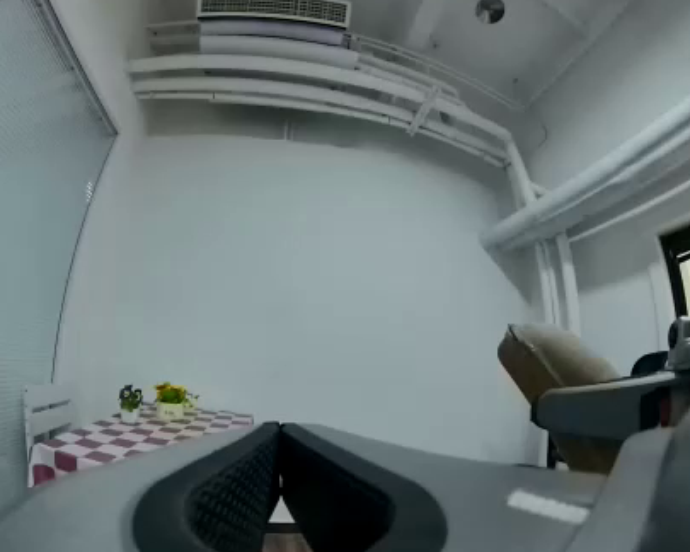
Prompt: What's the depth of the spot at pixel x=111, y=278 in this frame (metres)? Roughly is fine. Just the number.
Response: 1.1

Prompt: Tell me the distance from the viewpoint to the spot at pixel x=488, y=121. (in metres) Roughly is fine. Just the number.
Response: 1.8

Prompt: Please verify whether the lens is less than 0.4 m from the table @ x=135, y=433.
Response: No

Prompt: How far away from the viewer does the spot at pixel x=304, y=256 sit (metres)? Roughly is fine. Just the number.
Response: 1.6

Prompt: Depth to the spot at pixel x=321, y=367, please. (in metres) Roughly is fine. Just the number.
Response: 1.4

